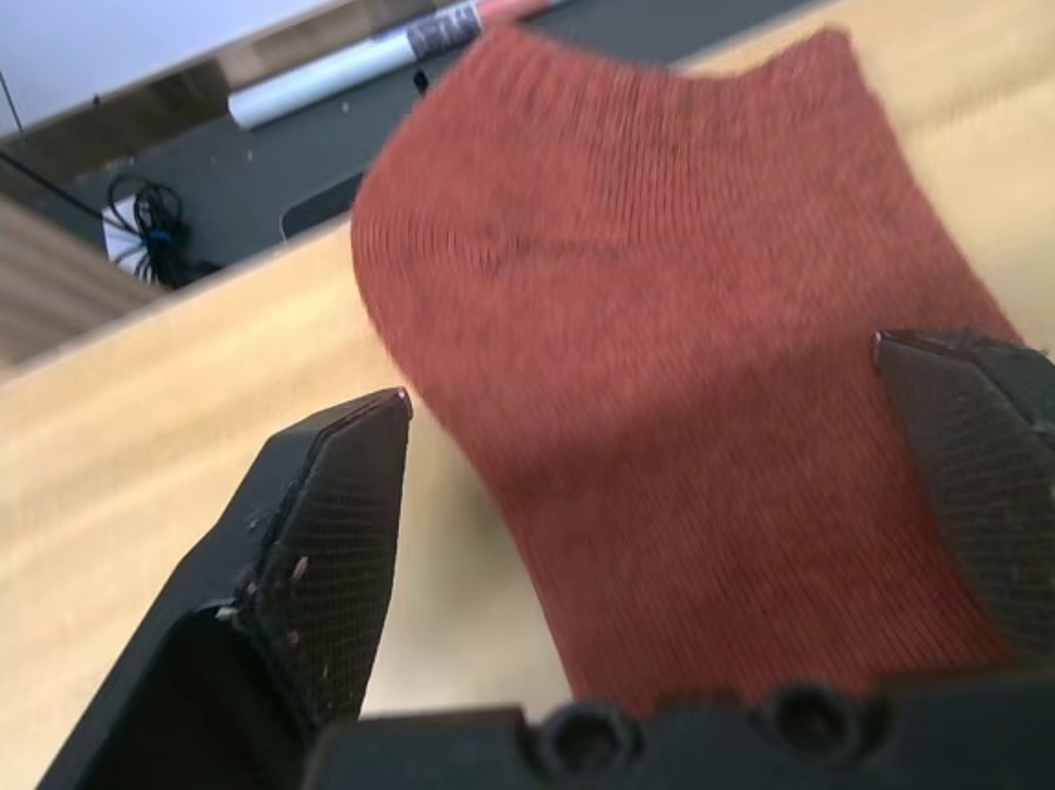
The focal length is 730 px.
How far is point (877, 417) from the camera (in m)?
0.101
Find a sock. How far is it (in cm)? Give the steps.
Location: (631, 270)
Edges: (492, 486), (946, 237)
Size in pixels = sqrt((946 - 492)^2 + (486 - 237)^2) = 518 px
True size: about 8.0 cm
Depth = focal length * true size / size in pixels = 730 * 8.0 / 518 = 11.3 cm
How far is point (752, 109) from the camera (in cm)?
12.6
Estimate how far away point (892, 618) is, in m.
0.092
